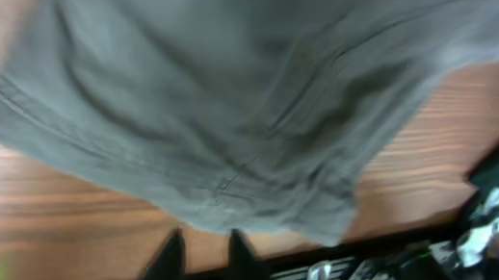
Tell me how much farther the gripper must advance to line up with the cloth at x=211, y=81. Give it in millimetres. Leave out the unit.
122
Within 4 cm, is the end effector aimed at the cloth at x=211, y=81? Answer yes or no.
Yes
